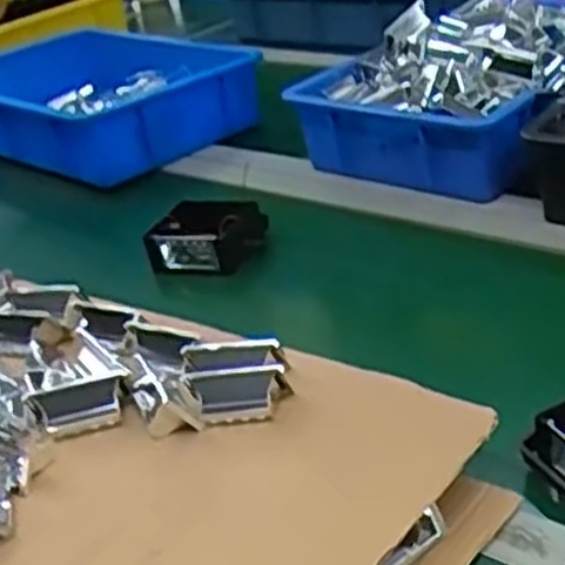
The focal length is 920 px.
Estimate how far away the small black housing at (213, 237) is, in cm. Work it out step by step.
Endpoints: (143, 235), (264, 238)
Actual size ≈ 11.9 cm
Size in pixels = sqrt((264 - 143)^2 + (238 - 235)^2) = 121 px
Distance from the camera = focal length * actual size / size in pixels = 920 * 11.9 / 121 = 90.5 cm
